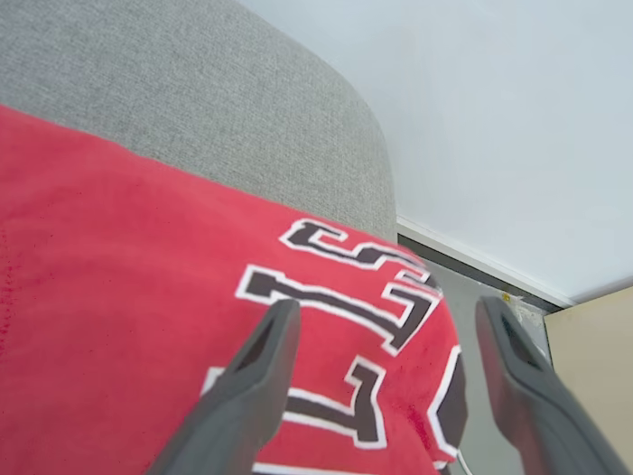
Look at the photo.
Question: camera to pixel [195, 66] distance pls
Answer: 10.4 inches.

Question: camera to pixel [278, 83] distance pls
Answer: 12.0 inches.

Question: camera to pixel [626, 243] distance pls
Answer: 27.4 inches.

